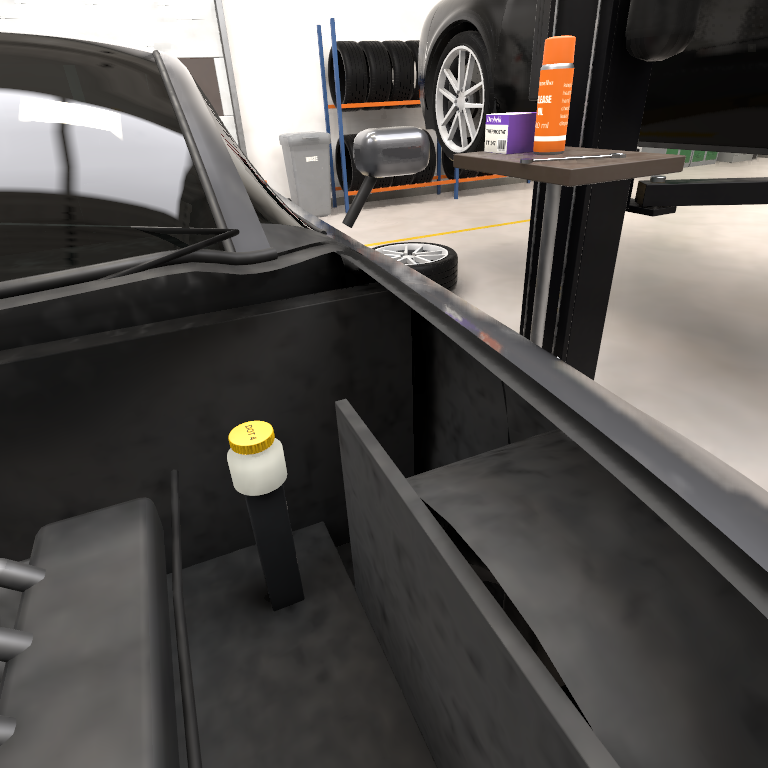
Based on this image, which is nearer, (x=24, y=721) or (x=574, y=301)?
(x=24, y=721)

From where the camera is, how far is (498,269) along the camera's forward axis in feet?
12.398

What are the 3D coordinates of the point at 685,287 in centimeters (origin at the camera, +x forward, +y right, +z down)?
(325.8, 196.7, -63.0)

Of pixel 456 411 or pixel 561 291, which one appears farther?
pixel 561 291

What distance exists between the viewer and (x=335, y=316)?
0.951 m

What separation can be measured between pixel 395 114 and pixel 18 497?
652.6cm

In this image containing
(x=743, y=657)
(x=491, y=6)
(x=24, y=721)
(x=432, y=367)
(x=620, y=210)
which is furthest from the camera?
(x=491, y=6)

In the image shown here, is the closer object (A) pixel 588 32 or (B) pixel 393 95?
(A) pixel 588 32

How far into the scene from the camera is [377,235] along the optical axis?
4918 mm

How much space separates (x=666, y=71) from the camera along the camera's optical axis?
1.763 metres

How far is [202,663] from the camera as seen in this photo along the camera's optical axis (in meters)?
0.880

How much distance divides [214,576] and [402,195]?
6.453 m

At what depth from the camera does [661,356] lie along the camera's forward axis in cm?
244.1

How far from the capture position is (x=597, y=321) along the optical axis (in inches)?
62.31

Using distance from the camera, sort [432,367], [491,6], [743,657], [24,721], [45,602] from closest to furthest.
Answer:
[743,657]
[24,721]
[45,602]
[432,367]
[491,6]

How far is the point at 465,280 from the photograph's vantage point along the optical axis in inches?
141.28

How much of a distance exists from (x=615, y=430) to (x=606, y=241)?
1195 millimetres

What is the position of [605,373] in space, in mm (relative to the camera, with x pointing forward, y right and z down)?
(2320, 1029, -49)

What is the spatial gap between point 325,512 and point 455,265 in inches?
98.12

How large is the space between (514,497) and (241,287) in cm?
62.3

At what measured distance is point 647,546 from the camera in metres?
0.480

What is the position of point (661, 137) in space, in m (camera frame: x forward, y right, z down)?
(1.898, 1.055, -0.937)

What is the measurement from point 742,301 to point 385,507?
3.255m
